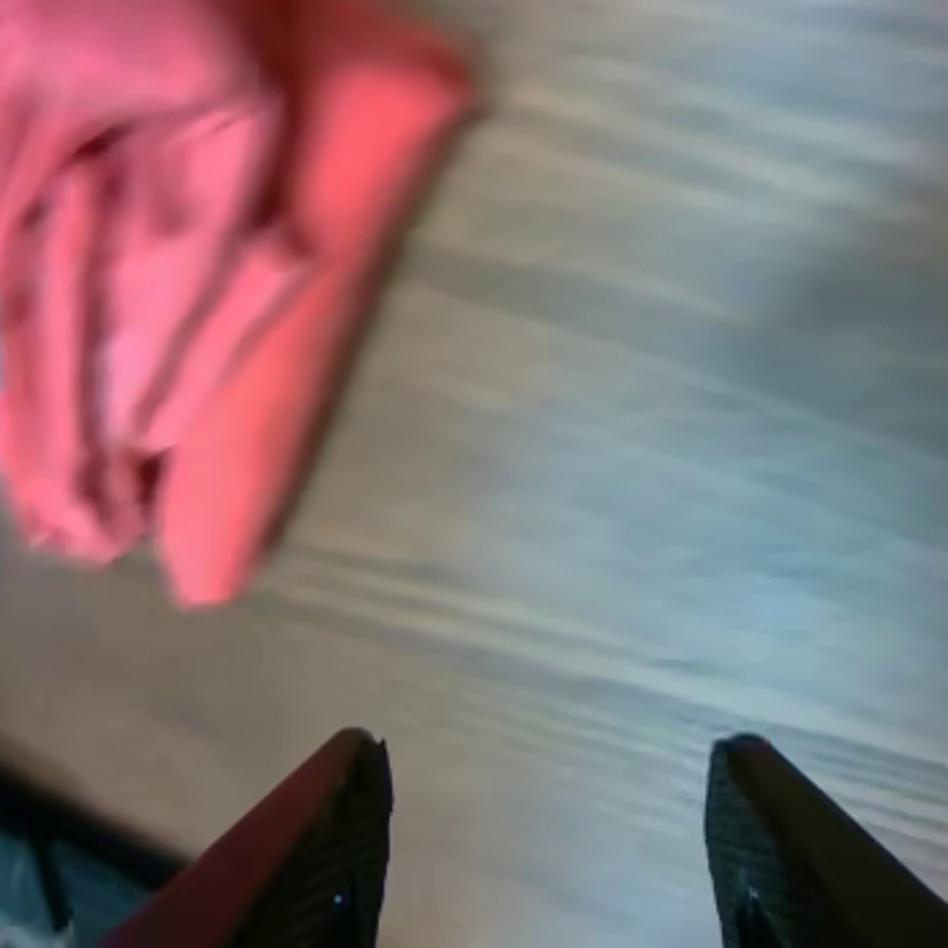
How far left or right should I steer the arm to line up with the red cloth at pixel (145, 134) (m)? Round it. left by 0.08 m
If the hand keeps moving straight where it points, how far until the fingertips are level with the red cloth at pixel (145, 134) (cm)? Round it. 11 cm
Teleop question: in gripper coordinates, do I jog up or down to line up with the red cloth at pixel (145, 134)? up
